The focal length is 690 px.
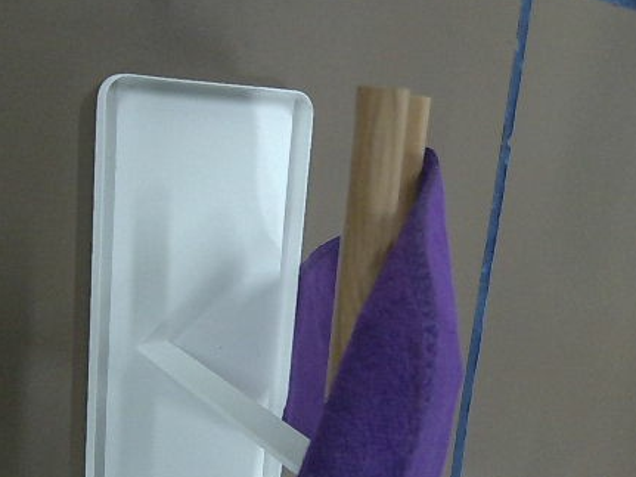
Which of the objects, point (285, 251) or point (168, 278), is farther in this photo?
point (285, 251)

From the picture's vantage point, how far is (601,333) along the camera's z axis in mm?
576

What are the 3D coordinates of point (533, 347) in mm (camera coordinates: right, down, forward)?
(157, 80, 518)

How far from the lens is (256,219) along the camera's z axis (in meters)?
0.337

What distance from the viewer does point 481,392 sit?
0.489 m

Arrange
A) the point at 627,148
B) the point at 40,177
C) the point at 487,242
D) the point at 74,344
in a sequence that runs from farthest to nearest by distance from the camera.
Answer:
the point at 627,148 > the point at 487,242 > the point at 74,344 > the point at 40,177

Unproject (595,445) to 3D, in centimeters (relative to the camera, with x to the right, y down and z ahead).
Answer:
(23.6, 17.7, 60.9)

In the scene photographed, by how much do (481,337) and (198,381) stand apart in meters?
0.249

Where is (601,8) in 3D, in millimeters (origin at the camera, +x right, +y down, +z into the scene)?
(191, -156, 485)

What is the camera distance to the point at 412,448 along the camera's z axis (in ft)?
0.584

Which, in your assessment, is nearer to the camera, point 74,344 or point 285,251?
point 74,344

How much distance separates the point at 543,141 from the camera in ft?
1.558

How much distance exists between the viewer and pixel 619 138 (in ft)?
1.744

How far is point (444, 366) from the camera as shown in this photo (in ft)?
0.616

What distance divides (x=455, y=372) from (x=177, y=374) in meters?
0.141

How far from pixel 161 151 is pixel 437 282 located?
0.157 metres

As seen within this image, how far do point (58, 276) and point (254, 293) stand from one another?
4.00 inches

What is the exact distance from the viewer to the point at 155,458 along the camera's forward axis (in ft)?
1.076

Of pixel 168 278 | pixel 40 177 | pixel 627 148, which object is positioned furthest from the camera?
pixel 627 148

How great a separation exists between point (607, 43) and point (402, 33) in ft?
0.651

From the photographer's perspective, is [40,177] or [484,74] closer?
[40,177]

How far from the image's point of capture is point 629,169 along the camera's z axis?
55.0cm

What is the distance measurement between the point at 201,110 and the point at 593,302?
1.255 feet
